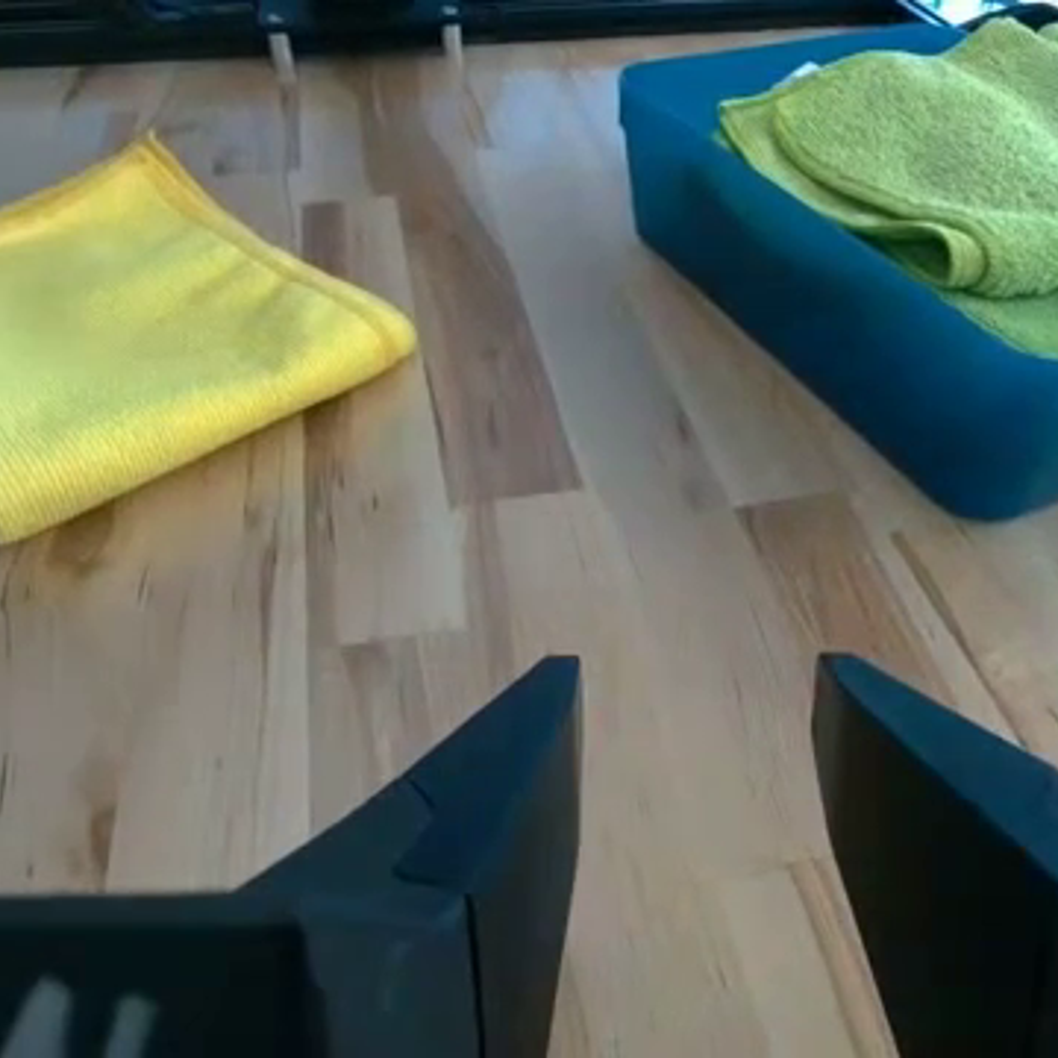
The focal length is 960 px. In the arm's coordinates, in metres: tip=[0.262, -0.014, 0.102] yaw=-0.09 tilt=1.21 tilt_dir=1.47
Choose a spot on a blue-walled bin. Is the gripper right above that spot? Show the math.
Blue-walled bin: at (953, 386)
Going straight down, the gripper lands: below the image
Error right in the image ~ 0.086 m
Error up in the image ~ 0.167 m
Image right, in the arm's axes = (cos(yaw), sin(yaw)) = (cos(-0.09), sin(-0.09)) = (0.996, -0.090)
Image up, in the arm's axes = (-sin(yaw), cos(yaw)) = (0.090, 0.996)
Move = error right * image right + error up * image up = 0.086 * (0.996, -0.090) + 0.167 * (0.090, 0.996) = (0.101, 0.159) m
New position = tip + move = (0.262, -0.014) + (0.101, 0.159) = (0.363, 0.145) m
Length of the move = sqrt(0.101**2 + 0.159**2) = 0.188 m
Lined up (within 0.02 m)? 0.188 >= 0.02, so no
